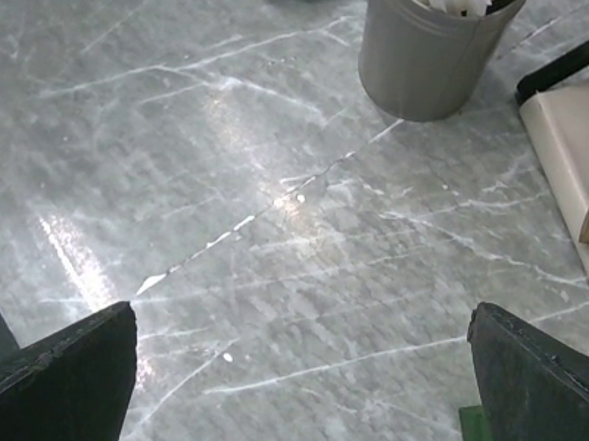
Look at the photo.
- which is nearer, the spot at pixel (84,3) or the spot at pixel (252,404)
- The spot at pixel (252,404).
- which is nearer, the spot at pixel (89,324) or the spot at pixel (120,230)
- The spot at pixel (89,324).
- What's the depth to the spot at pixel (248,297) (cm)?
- 47.1 cm.
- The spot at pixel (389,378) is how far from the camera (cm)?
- 45.1 cm.
